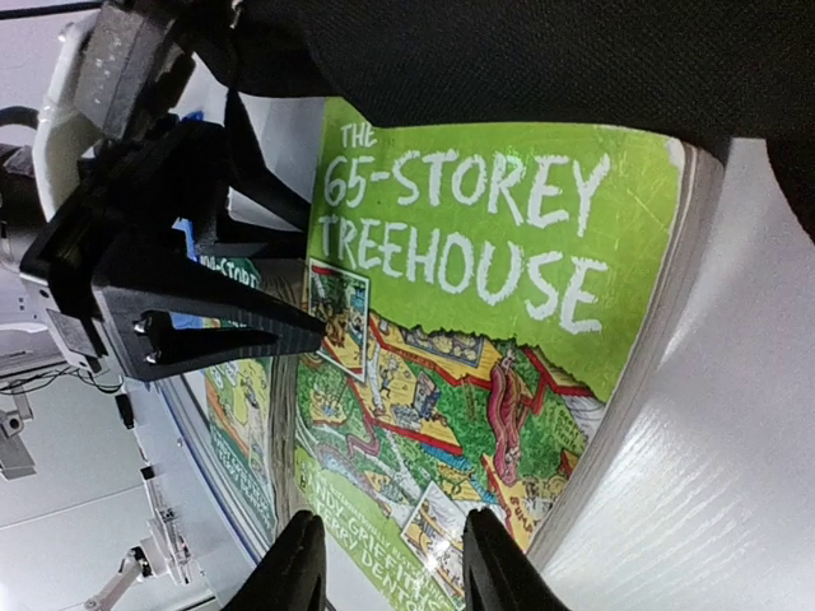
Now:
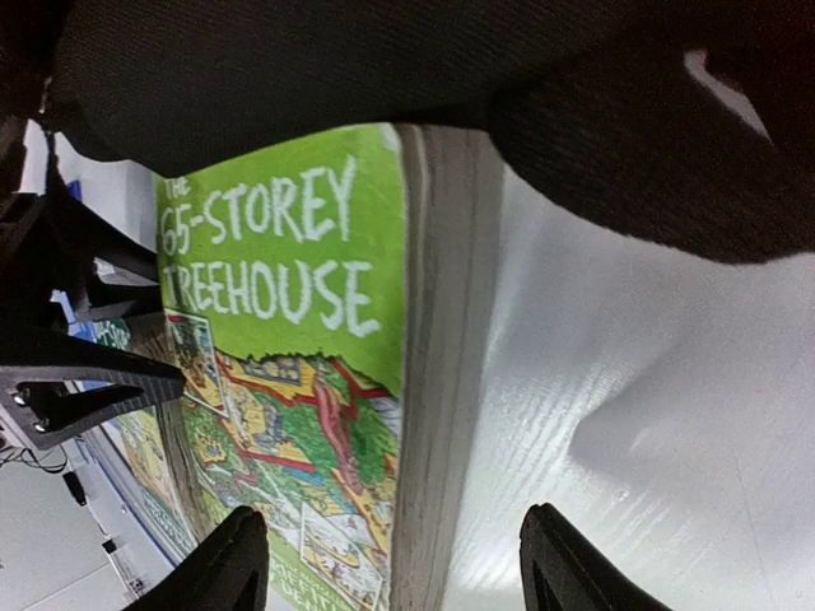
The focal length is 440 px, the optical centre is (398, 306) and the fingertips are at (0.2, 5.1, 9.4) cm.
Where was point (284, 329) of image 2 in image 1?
[473, 307]
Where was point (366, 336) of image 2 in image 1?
[579, 334]
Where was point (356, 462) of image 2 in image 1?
[520, 454]
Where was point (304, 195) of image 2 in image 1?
[535, 179]
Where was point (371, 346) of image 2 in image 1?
[582, 345]
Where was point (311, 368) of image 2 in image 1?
[496, 352]
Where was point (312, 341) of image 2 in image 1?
[507, 326]
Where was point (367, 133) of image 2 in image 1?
[637, 138]
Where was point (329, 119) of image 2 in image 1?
[591, 112]
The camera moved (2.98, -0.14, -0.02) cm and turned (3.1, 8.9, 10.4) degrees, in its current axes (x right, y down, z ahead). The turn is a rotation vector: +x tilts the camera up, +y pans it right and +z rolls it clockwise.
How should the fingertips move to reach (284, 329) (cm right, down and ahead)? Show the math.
Match in image 1: (473, 307)
Lens distortion: small
Without the rotation = (473, 307) rotated by (-3.1, -8.9, -10.4) degrees = (405, 323)
Parallax in x = 405 - 284 = 121 px
Pixels from centre = 405 - 398 = 7 px
Depth = (focal length * move right - pixels from centre * move ahead) / parallax = (440 * 2.98 - 7 * (-0.02)) / 121 = (1311.2 - (-0.14)) / 121 = 1311.34 / 121 = 10.8 cm
Right of the camera = (x - centre x) * depth / focal length = (284 - 398) * 10.8 / 440 = -2.8 cm
Down from the camera = (y - centre y) * depth / focal length = (329 - 306) * 10.8 / 440 = 0.6 cm
From the fingertips = (right, down, depth) - fingertips = (-2.8, 0.6, 10.8) - (0.2, 5.1, 9.4) = (-3.0, -4.5, 1.4) cm
Between the fingers? no
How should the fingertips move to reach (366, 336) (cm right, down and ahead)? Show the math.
Match in image 1: (579, 334)
Lens distortion: small
Without the rotation = (579, 334) rotated by (-3.1, -8.9, -10.4) degrees = (508, 330)
Parallax in x = 508 - 366 = 142 px
Pixels from centre = 508 - 398 = 110 px
Depth = (focal length * move right - pixels from centre * move ahead) / parallax = (440 * 2.98 - 110 * (-0.02)) / 142 = (1311.2 - (-2.2)) / 142 = 1313.4 / 142 = 9.2 cm
Right of the camera = (x - centre x) * depth / focal length = (366 - 398) * 9.2 / 440 = -0.7 cm
Down from the camera = (y - centre y) * depth / focal length = (336 - 306) * 9.2 / 440 = 0.6 cm
From the fingertips = (right, down, depth) - fingertips = (-0.7, 0.6, 9.2) - (0.2, 5.1, 9.4) = (-0.9, -4.5, -0.2) cm
Between the fingers? no
